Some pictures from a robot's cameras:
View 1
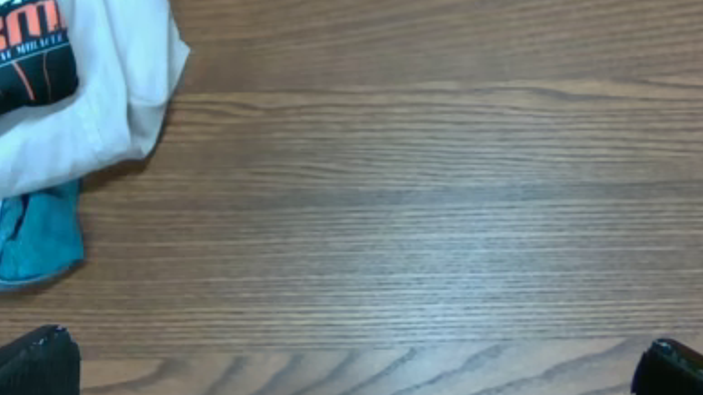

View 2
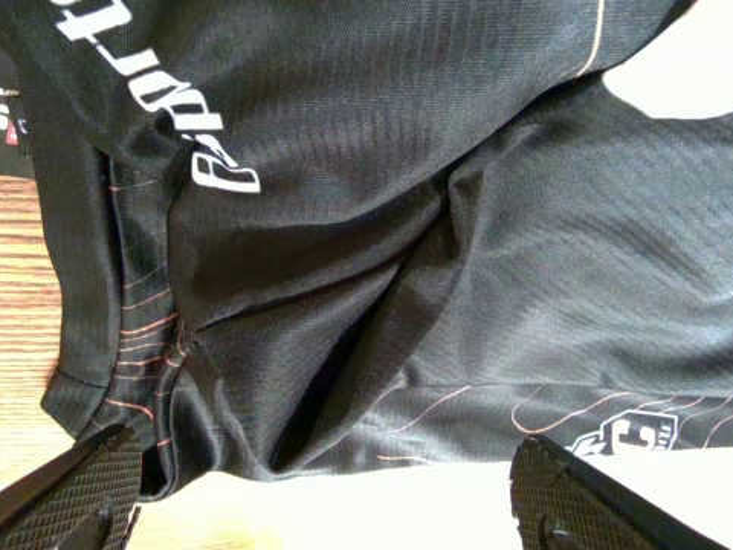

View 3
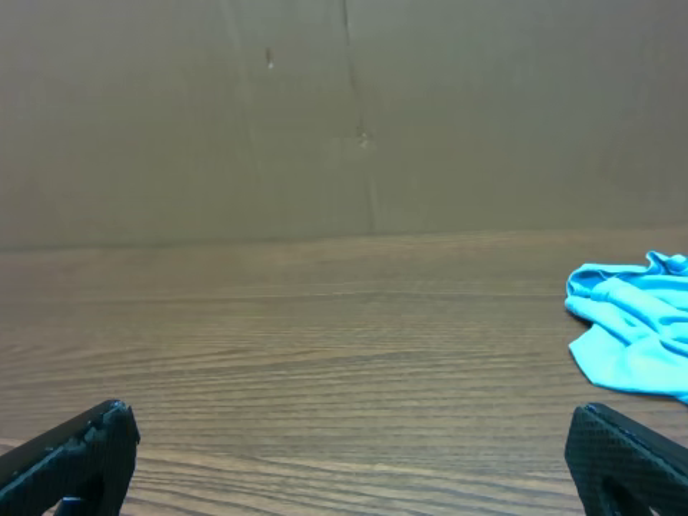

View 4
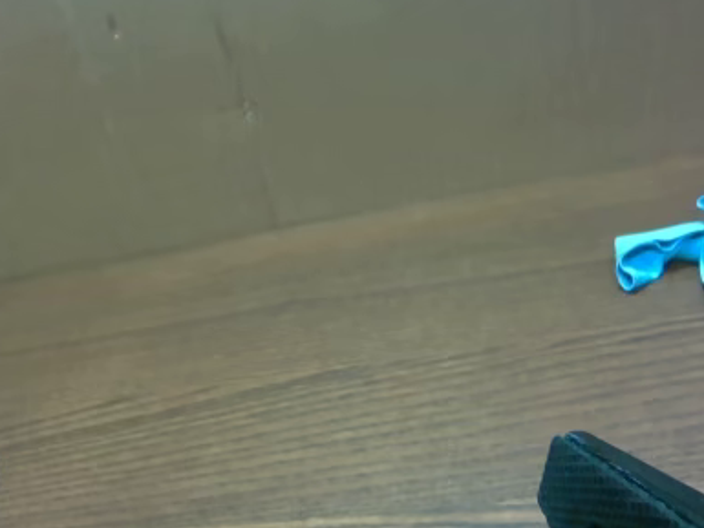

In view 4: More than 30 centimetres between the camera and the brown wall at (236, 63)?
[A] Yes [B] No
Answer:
A
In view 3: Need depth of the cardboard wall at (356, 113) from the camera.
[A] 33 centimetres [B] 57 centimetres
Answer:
B
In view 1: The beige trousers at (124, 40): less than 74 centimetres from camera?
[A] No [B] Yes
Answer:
B
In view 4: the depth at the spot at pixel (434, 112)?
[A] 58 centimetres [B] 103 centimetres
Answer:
A
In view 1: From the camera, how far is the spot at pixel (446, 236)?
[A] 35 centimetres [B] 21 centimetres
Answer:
A
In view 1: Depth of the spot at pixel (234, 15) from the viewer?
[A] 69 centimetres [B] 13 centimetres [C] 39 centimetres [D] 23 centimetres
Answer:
C
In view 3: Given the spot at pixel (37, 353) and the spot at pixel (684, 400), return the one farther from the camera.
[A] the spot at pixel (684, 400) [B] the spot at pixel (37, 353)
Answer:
B
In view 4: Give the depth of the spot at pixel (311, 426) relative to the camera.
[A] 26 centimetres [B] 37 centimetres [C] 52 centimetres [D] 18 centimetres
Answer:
B
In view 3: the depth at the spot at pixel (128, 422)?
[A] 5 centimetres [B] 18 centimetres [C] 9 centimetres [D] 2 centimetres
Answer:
C
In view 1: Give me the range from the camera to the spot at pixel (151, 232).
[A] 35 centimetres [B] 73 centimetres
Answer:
A
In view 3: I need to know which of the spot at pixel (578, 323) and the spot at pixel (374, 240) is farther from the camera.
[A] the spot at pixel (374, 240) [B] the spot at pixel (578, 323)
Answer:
A
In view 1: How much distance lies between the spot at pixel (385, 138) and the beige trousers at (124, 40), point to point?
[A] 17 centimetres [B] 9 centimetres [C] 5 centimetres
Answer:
A
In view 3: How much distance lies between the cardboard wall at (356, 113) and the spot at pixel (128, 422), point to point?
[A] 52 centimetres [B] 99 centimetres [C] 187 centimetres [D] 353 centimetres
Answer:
A
